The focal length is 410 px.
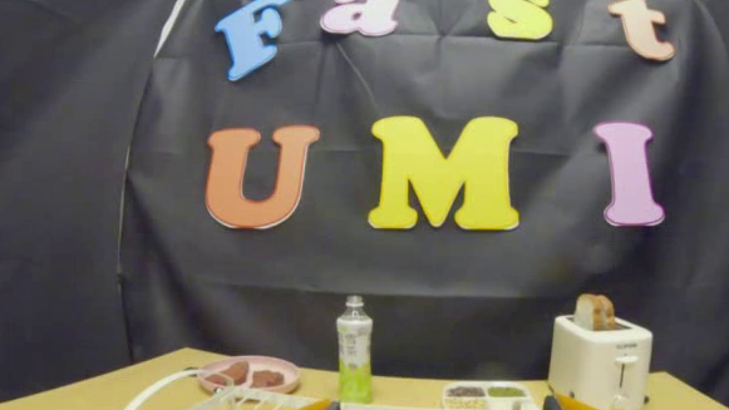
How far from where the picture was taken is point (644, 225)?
79.1 centimetres

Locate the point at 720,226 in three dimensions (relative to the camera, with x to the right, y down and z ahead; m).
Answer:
(0.874, 0.038, 0.714)

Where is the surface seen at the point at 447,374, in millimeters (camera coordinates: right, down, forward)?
(179, 448, 843)

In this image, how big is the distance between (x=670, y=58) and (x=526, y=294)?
88.8 centimetres

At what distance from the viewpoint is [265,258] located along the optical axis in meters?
1.020

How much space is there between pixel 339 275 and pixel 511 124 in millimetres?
596

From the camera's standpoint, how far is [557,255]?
83.7cm

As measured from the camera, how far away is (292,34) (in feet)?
3.779

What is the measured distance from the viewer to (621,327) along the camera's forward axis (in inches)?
20.87

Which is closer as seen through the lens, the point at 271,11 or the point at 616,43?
the point at 616,43

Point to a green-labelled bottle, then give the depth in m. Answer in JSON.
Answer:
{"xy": [354, 351], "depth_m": 0.639}

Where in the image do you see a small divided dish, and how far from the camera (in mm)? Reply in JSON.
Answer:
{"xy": [484, 395], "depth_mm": 614}

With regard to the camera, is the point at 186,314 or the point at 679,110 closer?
the point at 679,110

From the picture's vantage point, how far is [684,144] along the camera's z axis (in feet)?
2.593

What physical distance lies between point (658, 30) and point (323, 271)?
1251 millimetres

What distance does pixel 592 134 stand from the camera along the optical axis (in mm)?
873

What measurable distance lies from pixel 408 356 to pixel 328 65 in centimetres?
91.1

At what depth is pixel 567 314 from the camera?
0.801 m
